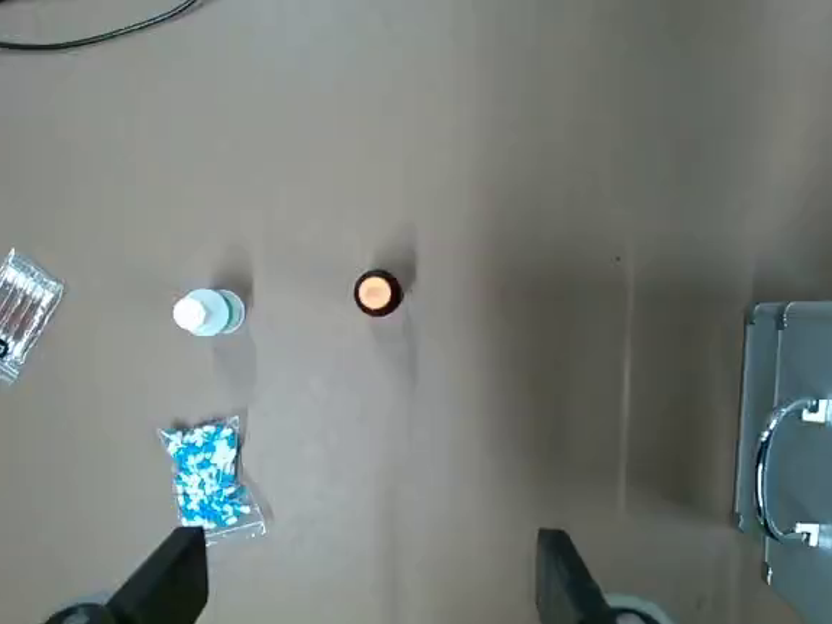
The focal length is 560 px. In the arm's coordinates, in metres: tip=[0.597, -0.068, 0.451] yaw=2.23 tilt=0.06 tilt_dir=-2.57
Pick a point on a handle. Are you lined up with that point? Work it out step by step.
Handle: pixel (812, 409)
Going straight down, the gripper lands at: (402, 374)
Gap right in the image ≈ 0.314 m
Gap up in the image ≈ -0.011 m
Image right, in the arm's axes = (cos(yaw), sin(yaw)) = (cos(2.23), sin(2.23)) = (-0.612, 0.790)
Image up, in the arm's axes = (-sin(yaw), cos(yaw)) = (-0.790, -0.612)
Move = gap right × image right + gap up × image up = 0.314 × (-0.612, 0.790) + (-0.011) × (-0.790, -0.612) = (-0.183, 0.255) m
New position = tip + move = (0.597, -0.068) + (-0.183, 0.255) = (0.414, 0.187) m
Distance to move = √((-0.183)² + 0.255²) = 0.314 m
Lined up (within 0.02 m)? 0.314 ≥ 0.02, so no
